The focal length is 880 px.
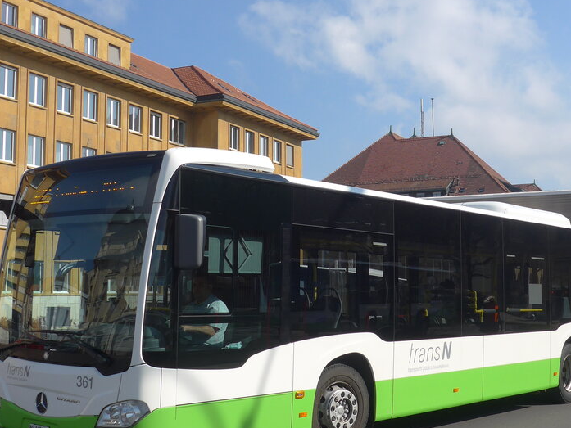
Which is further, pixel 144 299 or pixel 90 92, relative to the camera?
pixel 90 92

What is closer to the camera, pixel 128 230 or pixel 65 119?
pixel 128 230

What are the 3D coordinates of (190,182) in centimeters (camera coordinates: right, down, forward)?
(-79, -27, 741)

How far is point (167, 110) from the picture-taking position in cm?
4882

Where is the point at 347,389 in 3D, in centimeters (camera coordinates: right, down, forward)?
(63, 176, 880)

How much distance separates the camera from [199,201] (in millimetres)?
7468

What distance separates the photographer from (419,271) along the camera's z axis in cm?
991

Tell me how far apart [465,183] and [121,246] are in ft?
231

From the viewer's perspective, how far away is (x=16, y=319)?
778 cm

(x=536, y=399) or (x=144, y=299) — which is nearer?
(x=144, y=299)

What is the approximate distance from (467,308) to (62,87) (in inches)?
1350

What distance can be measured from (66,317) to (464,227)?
17.6 feet

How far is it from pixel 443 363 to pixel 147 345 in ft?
14.3

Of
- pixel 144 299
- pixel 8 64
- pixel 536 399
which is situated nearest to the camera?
pixel 144 299

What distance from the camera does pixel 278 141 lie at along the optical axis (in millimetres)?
55460

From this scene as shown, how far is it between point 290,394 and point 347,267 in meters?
1.52

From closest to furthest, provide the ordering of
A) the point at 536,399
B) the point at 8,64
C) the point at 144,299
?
the point at 144,299
the point at 536,399
the point at 8,64

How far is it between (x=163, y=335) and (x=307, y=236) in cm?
201

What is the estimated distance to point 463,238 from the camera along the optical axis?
35.4 ft

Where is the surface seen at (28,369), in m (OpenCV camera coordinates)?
(-2.16, 1.31, 7.51)

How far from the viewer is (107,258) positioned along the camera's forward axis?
283 inches

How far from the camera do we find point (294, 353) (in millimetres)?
8109

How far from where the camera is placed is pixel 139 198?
7.26 m
